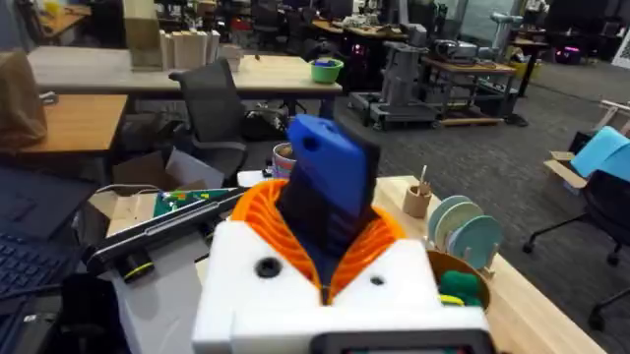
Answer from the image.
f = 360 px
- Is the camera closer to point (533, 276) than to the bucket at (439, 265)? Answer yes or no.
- No.
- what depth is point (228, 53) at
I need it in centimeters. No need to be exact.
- Roughly 231 cm.
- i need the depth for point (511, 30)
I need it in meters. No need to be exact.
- Roughly 4.49 m.
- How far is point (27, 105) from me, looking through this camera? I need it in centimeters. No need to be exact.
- Roughly 114 cm.
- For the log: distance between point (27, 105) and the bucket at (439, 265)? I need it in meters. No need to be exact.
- Roughly 1.30 m.
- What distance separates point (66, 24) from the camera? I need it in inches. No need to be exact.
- Roughly 132 in.
